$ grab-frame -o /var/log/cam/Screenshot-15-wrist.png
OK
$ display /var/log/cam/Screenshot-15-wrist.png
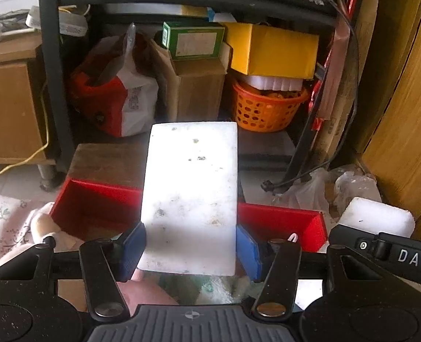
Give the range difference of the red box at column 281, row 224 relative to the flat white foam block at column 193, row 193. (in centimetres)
About 13.8 cm.

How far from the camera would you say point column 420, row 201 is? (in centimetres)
Estimated at 51.4 cm.

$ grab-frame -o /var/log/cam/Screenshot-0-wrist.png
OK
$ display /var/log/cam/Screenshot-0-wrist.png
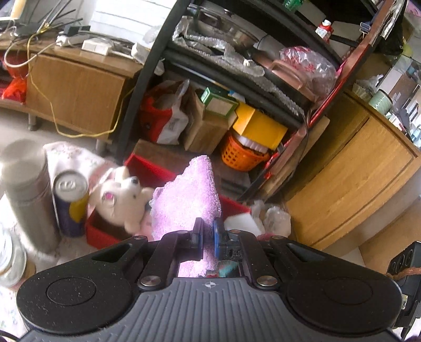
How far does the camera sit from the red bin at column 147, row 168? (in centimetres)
It's 38.0 cm away.

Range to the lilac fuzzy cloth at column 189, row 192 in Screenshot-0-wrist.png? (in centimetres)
It's 16.9 cm away.

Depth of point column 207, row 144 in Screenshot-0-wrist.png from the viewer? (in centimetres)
Looks like 79.9 cm.

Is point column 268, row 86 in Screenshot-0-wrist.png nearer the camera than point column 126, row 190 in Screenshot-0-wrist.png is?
No

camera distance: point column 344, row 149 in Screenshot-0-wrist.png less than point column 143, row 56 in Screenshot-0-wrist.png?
No

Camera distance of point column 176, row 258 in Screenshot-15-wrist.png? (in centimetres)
The camera is 14.5 cm from point column 176, row 258 in Screenshot-15-wrist.png.

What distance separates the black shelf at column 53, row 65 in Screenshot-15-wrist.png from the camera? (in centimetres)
It's 40.8 cm away.

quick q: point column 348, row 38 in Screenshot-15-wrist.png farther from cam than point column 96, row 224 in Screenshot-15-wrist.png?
Yes

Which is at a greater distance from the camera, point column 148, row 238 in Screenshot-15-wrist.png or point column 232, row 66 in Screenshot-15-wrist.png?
Looks like point column 232, row 66 in Screenshot-15-wrist.png.

